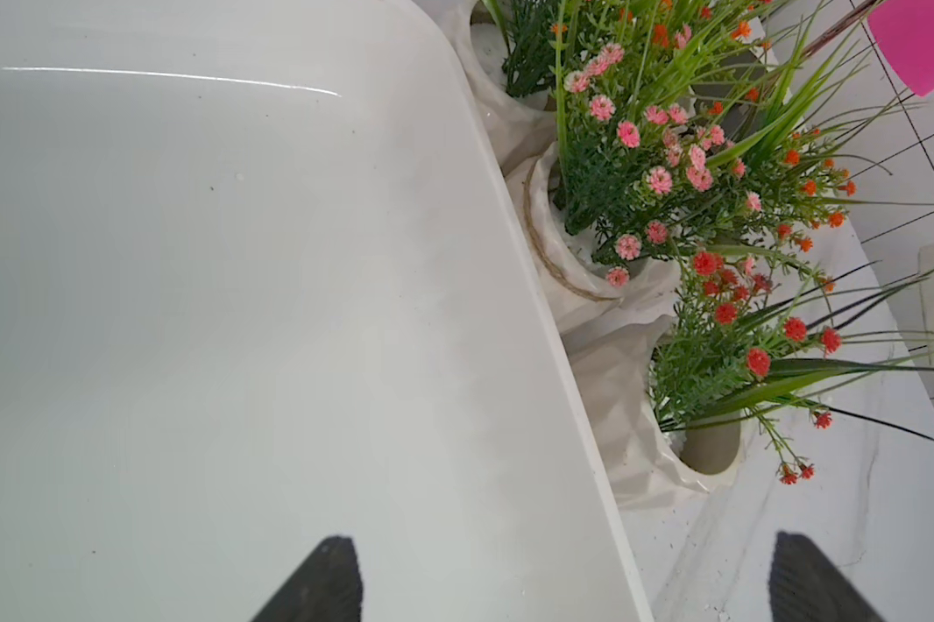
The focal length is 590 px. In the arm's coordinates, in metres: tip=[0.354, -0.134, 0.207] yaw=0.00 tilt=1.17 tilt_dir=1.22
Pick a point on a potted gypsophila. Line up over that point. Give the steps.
Potted gypsophila: pixel (761, 343)
Spot straight below the gripper: (243, 601)
Offset right in the picture ~ 0.148 m
Offset up in the picture ~ 0.086 m
Picture right, in the arm's axes = (cos(yaw), sin(yaw)) = (cos(0.00), sin(0.00)) = (1.000, 0.000)
Picture up, in the arm's axes = (-sin(yaw), cos(yaw)) = (0.000, 1.000)
Move = offset right * picture right + offset up * picture up = 0.148 * (1.000, 0.000) + 0.086 * (0.000, 1.000) = (0.148, 0.086) m
Goal = tip + move = (0.354, -0.134) + (0.148, 0.086) = (0.502, -0.048) m
Length of the move = sqrt(0.148**2 + 0.086**2) = 0.171 m
Lined up already (within 0.02 m)? 0.171 >= 0.02, so no
